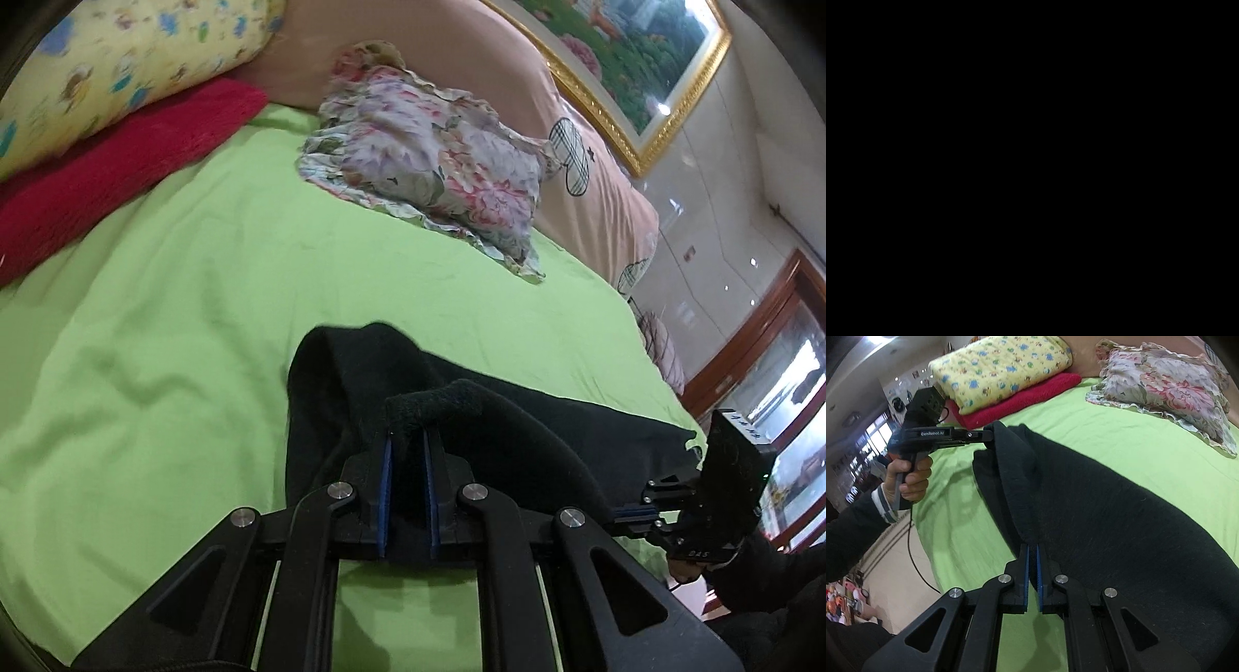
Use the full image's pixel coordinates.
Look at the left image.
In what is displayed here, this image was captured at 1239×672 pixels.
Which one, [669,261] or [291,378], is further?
[669,261]

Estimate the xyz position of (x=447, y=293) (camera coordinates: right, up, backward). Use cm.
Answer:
(4.5, 5.8, -33.2)

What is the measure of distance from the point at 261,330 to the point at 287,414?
5.3 cm

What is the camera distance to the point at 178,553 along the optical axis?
7.9 centimetres

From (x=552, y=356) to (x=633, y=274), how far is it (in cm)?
82.7

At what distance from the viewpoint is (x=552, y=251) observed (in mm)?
672

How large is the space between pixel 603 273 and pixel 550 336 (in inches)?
23.72

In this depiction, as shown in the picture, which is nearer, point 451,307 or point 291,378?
point 291,378

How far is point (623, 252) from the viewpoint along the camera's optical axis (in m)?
0.815

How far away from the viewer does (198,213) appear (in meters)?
0.191

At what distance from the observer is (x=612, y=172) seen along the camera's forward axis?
66.6 cm

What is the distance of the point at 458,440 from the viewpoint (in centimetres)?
12.8

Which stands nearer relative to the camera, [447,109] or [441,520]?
[441,520]

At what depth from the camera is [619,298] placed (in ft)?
2.789

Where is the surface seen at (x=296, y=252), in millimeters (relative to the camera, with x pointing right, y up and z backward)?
(-87, 77, -237)

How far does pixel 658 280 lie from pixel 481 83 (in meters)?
1.484

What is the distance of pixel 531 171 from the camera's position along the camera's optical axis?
47.5 centimetres
